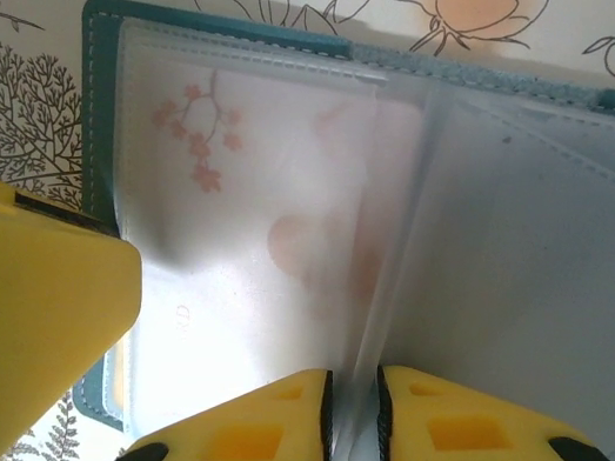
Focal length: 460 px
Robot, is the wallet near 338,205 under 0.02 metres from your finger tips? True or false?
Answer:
false
